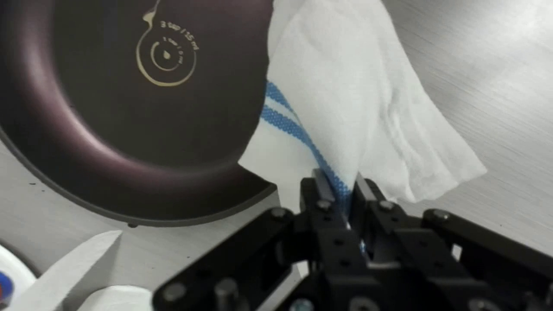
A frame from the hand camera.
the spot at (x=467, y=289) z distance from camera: 7.7 cm
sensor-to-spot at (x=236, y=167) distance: 32.4 cm
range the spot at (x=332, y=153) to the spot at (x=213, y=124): 19.2 cm
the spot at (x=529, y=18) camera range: 29.3 cm
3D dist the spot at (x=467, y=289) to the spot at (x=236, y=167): 26.3 cm
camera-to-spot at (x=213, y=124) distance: 32.4 cm
